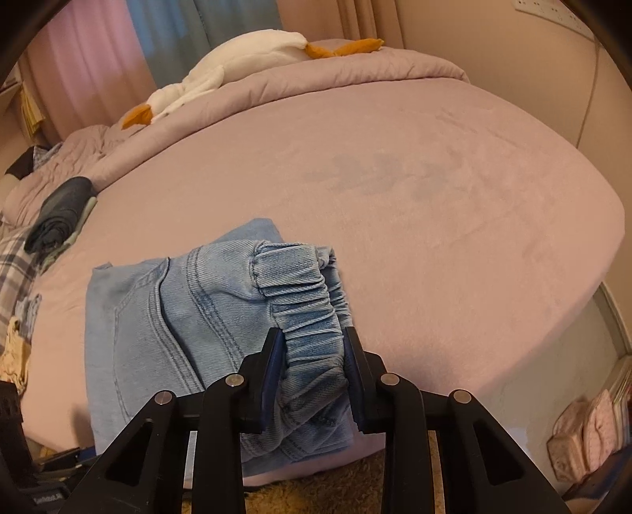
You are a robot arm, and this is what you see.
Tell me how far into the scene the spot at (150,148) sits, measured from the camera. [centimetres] It's 49 centimetres away.
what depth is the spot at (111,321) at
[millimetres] 168 millimetres or so.
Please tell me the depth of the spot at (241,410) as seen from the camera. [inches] Approximately 3 inches.
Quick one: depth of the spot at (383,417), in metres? Close to 0.07 metres.
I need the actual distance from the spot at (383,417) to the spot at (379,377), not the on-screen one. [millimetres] Straight line: 17 millimetres.
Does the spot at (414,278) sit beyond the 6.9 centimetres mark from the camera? Yep.
